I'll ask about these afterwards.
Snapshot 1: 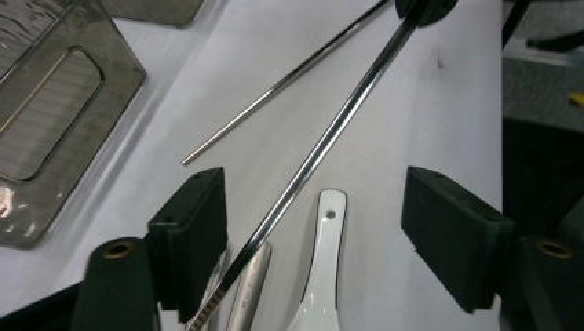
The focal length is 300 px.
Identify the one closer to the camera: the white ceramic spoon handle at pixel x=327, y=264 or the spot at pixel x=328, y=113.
The white ceramic spoon handle at pixel x=327, y=264
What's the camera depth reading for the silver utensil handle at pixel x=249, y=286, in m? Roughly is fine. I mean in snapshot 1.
0.17 metres
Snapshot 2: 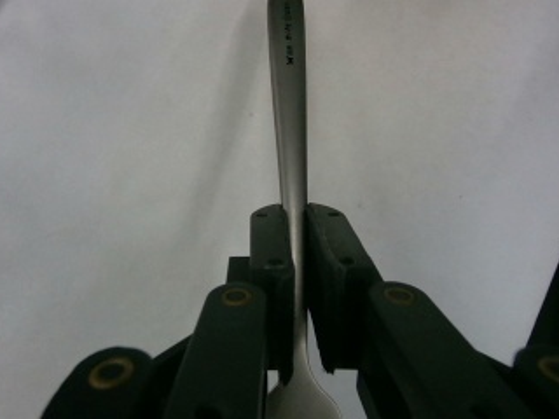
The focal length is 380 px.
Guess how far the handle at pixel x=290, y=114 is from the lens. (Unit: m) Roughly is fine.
0.10 metres
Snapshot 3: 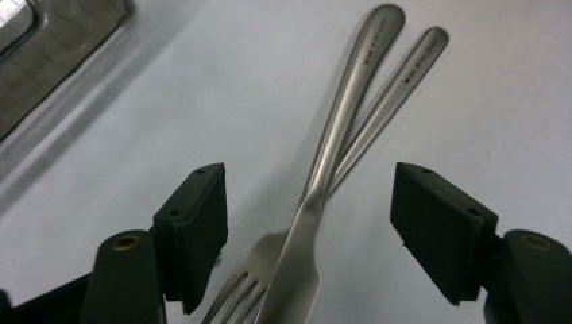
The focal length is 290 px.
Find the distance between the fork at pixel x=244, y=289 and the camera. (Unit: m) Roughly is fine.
0.13 metres
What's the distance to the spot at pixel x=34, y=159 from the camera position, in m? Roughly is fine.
0.14 metres
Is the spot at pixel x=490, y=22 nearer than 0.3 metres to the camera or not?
Yes
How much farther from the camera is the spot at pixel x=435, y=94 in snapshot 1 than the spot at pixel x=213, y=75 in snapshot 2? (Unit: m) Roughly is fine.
0.07 metres
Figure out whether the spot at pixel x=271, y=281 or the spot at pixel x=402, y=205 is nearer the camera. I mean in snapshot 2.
The spot at pixel x=271, y=281
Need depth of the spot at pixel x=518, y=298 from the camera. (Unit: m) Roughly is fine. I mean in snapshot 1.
0.06 metres
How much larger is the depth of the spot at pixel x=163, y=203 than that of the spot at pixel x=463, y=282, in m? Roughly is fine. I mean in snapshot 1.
0.12 metres
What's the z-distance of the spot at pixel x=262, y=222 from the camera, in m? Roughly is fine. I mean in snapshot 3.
0.14 metres
